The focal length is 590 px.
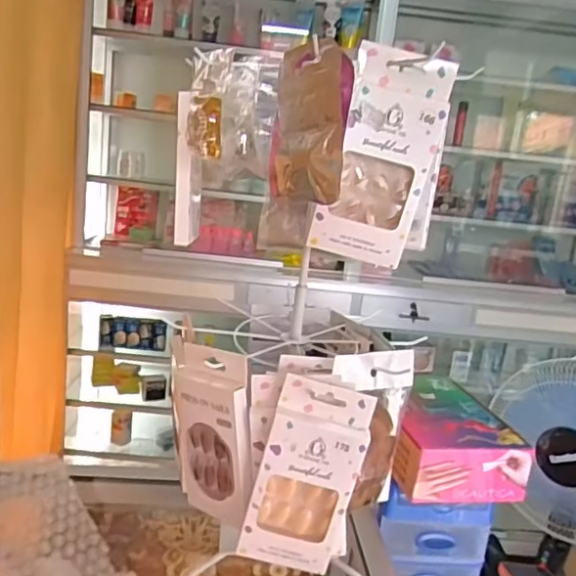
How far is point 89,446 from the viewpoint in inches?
89.62

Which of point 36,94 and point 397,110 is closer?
point 397,110

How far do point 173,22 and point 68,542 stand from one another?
175.6 centimetres

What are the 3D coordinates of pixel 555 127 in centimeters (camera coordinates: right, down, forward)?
(118.5, -70.9, 261.2)

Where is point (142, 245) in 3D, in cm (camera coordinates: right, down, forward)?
(-48.8, -14.1, 195.4)

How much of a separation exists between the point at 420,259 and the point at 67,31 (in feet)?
4.58

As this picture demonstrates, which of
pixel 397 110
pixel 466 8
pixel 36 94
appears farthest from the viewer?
pixel 466 8

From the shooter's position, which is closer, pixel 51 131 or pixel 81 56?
pixel 51 131

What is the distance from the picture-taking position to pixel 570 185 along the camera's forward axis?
233.1 centimetres

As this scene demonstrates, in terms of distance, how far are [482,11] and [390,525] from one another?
1510mm

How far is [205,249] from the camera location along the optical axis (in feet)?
6.67

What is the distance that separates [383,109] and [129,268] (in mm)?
1682

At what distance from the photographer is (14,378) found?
4.927ft

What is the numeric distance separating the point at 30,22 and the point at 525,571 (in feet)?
5.38

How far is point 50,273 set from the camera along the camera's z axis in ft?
5.20

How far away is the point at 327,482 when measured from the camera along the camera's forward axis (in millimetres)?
416

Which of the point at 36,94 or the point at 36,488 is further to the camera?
the point at 36,94

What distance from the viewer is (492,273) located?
7.819ft

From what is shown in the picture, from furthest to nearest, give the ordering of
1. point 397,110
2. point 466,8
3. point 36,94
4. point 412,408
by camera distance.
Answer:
1. point 466,8
2. point 36,94
3. point 412,408
4. point 397,110

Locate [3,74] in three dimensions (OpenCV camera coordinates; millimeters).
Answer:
(-620, -465, 1273)

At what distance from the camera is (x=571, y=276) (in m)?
2.22

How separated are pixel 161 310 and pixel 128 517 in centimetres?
68.7

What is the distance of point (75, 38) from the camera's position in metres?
1.70
